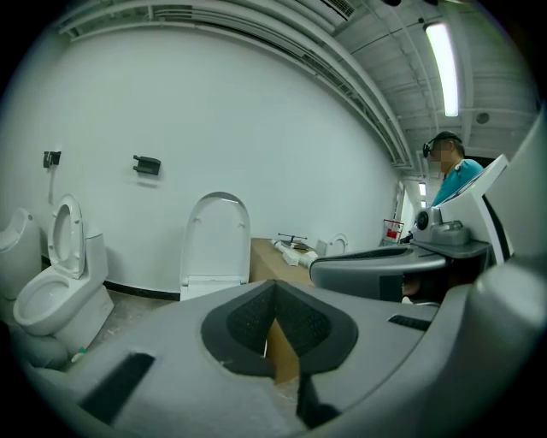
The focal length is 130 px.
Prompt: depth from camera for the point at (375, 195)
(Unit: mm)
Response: 2031 mm

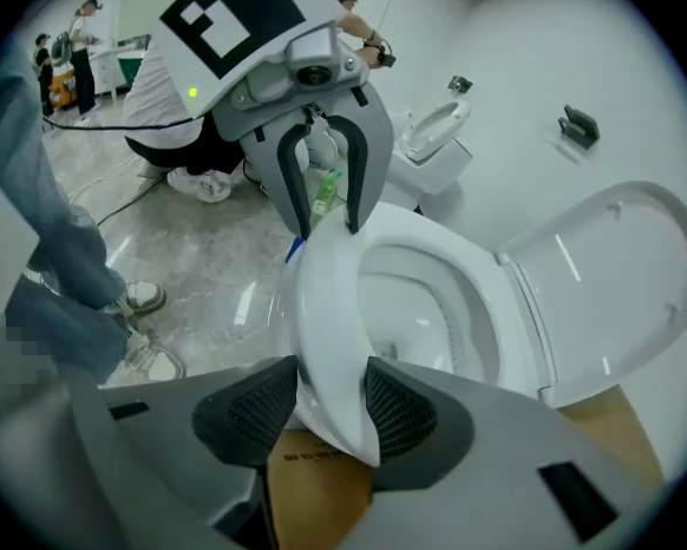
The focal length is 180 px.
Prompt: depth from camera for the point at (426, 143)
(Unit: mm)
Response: 709 mm

